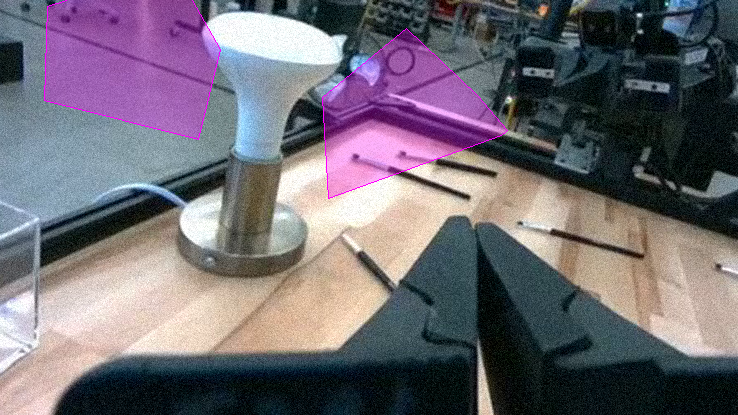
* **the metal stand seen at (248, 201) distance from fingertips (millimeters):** 265
